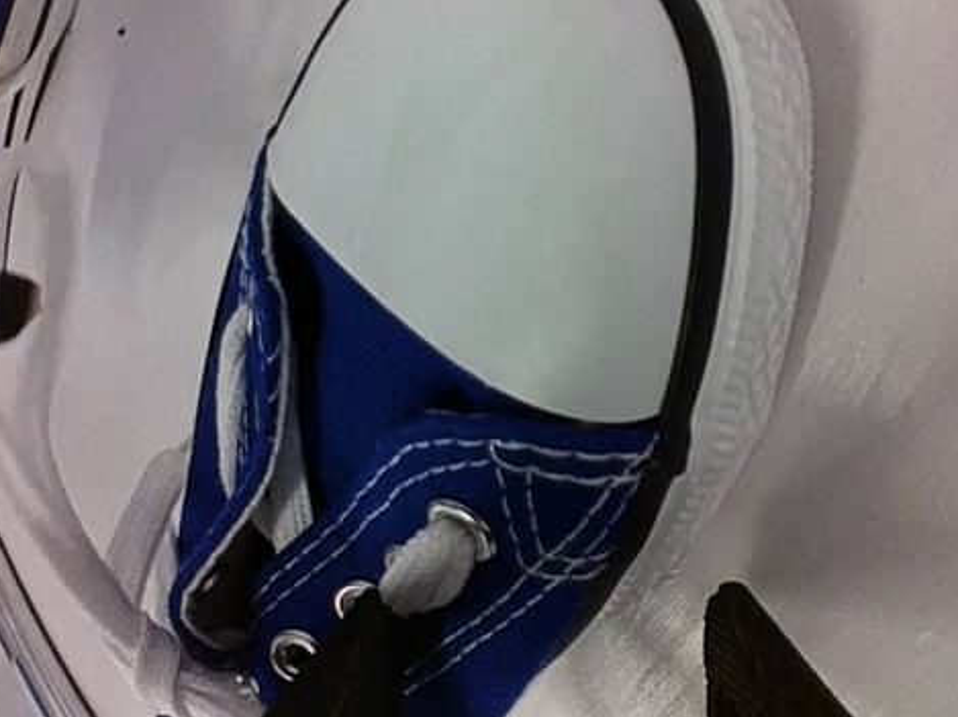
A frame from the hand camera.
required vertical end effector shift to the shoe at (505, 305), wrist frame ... up 5.4 cm
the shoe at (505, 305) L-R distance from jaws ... left 0.7 cm
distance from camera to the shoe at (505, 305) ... 6.7 cm
